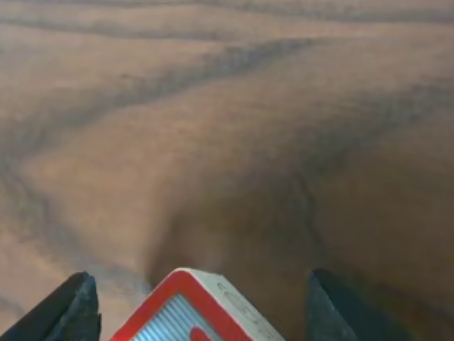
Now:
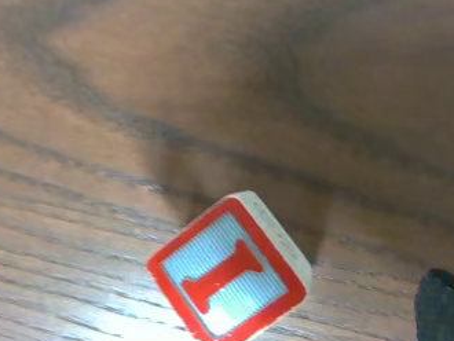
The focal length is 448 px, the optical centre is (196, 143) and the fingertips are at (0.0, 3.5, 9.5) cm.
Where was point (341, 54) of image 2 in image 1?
[371, 189]
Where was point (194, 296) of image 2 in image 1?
out of view
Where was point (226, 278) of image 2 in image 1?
out of view
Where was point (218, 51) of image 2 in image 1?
[212, 185]
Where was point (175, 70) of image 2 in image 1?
[161, 208]
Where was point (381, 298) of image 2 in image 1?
out of view
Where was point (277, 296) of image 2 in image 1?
out of view
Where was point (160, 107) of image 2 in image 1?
[141, 255]
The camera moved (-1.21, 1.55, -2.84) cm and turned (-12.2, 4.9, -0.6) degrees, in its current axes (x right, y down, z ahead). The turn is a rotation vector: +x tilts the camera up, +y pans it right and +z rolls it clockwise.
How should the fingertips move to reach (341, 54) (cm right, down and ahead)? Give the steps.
Match in image 1: (371, 189)
Lens distortion: small
Without the rotation = (371, 189) rotated by (12.2, -4.9, 0.6) degrees = (328, 95)
Shift in y = 95 - 54 = 41 px
Pixels from centre = 95 - 143 = -48 px
Depth = (focal length * move down - pixels from centre * move ahead) / shift = (448 * 1.55 - (-48) * (-2.84)) / 41 = (694.4 - 136.32) / 41 = 558.08 / 41 = 13.6 cm
Right of the camera = (x - centre x) * depth / focal length = (341 - 196) * 13.6 / 448 = 4.4 cm
Down from the camera = (y - centre y) * depth / focal length = (54 - 143) * 13.6 / 448 = -2.7 cm
Offset = (right, down, depth) - fingertips = (4.4, -2.7, 13.6) - (0.0, 3.5, 9.5) = (4.4, -6.2, 4.1) cm
Between the fingers? no
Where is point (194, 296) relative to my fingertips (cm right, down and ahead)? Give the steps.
Match in image 1: out of view, so can't triangulate
Depth ~ 10.7 cm
Right of the camera = (x - centre x) * depth / focal length = (194 - 196) * 10.7 / 448 = 0.0 cm
Down from the camera = (y - centre y) * depth / focal length = (296 - 143) * 10.7 / 448 = 3.7 cm
Offset = (right, down, depth) - fingertips = (0.0, 3.7, 10.7) - (0.0, 3.5, 9.5) = (0.0, 0.2, 1.2) cm
Between the fingers? maybe
